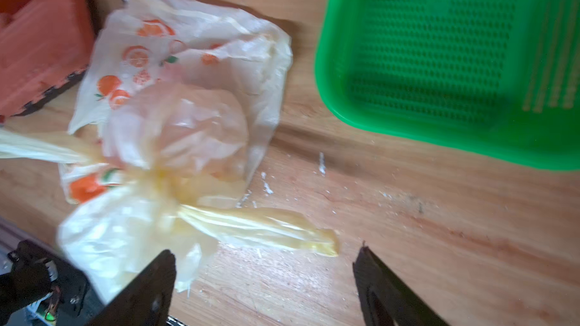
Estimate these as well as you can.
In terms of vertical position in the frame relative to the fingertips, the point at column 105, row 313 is further down.
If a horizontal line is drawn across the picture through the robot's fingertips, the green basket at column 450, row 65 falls above it.
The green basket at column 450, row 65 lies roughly 13 in from the fingertips.
